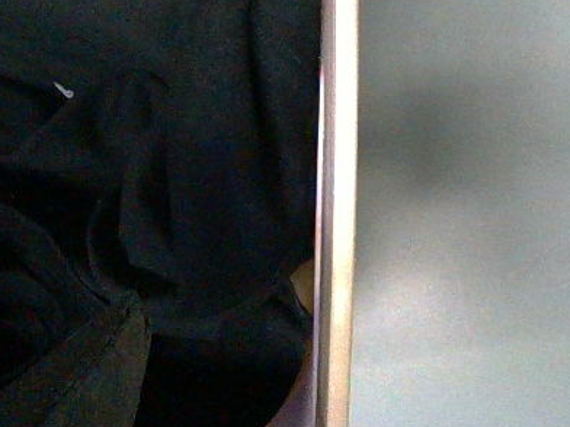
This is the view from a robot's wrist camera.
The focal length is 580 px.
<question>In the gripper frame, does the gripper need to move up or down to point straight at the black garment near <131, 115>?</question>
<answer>The gripper should go down.</answer>
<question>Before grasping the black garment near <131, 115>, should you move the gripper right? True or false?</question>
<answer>false</answer>
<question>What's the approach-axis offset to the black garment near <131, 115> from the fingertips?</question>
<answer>Roughly 0.162 metres ahead of the tips.</answer>
